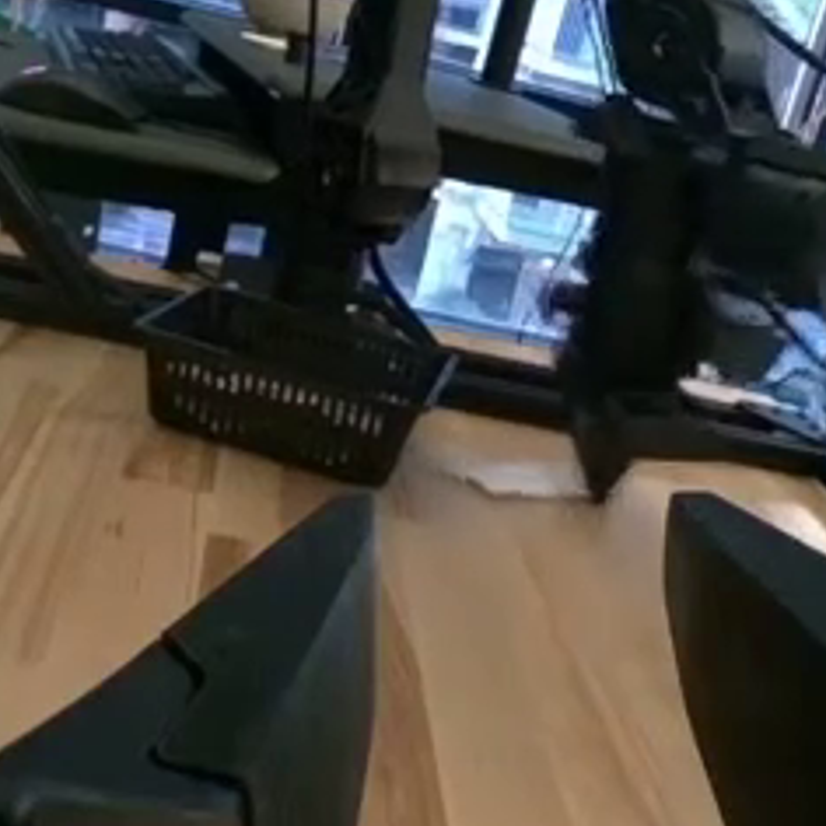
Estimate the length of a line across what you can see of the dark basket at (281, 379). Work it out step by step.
Actual size ≈ 14.4 cm
Opposite edges: (144, 336), (414, 420)
Size in pixels = √((414 - 144)² + (420 - 336)²) = 283 px
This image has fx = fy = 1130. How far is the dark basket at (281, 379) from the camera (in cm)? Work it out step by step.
Depth = focal length · actual size / size in pixels = 1130 · 14.4 / 283 = 57.5 cm
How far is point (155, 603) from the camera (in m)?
0.435
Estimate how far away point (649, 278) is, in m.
0.575
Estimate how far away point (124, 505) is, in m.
0.500
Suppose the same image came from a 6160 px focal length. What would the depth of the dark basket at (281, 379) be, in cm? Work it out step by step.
Depth = focal length · actual size / size in pixels = 6160 · 14.4 / 283 = 313.4 cm
